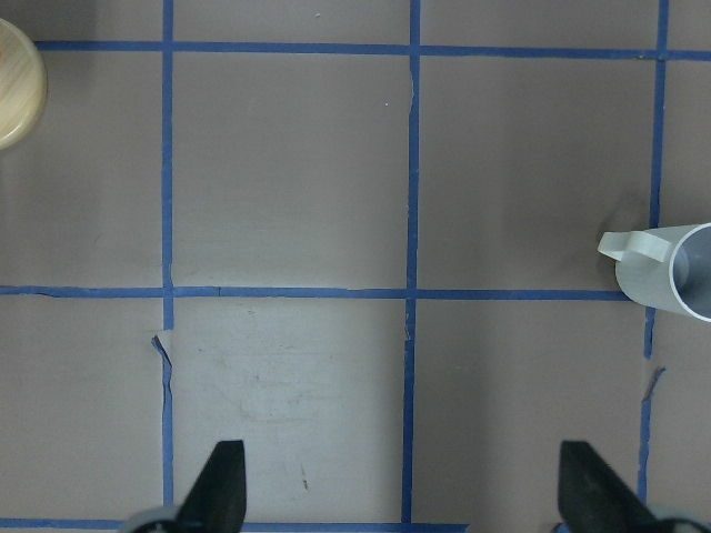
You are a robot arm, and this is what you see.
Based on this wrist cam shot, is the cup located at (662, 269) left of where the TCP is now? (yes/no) No.
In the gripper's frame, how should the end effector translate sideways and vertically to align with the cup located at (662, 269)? 236 mm right and 27 mm up.
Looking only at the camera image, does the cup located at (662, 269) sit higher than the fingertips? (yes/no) Yes.
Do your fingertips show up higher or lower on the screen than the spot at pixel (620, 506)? Higher.
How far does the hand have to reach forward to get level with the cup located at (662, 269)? 270 mm.
